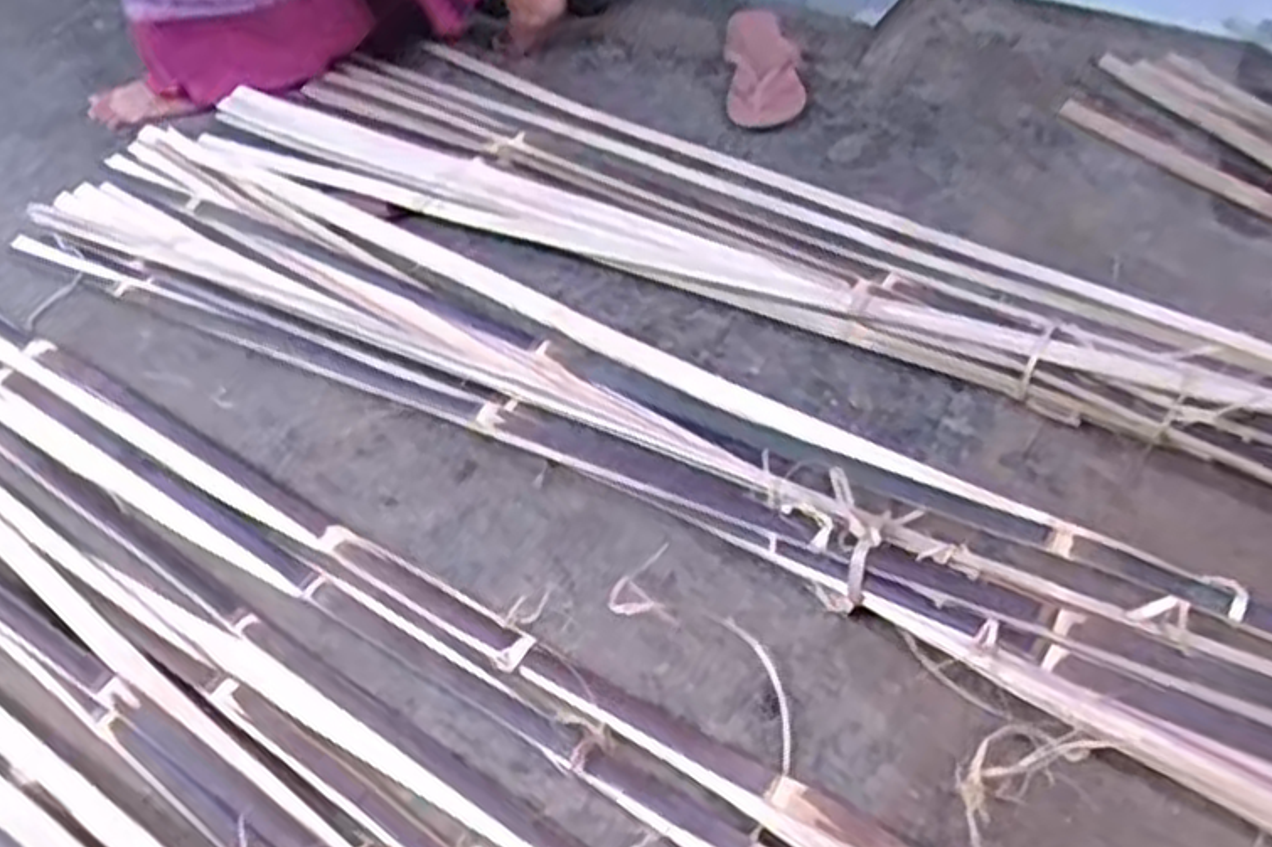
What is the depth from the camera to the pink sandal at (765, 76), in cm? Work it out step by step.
Edge pixels: (765, 9), (765, 130)
Real span parallel to the image plane ≈ 14.1 cm
Span in the image = 130 − 9 = 121 px
Focal length ≈ 1140 px
Depth = focal length × real span ÷ span in the image = 1140 × 14.1 ÷ 121 = 132.8 cm
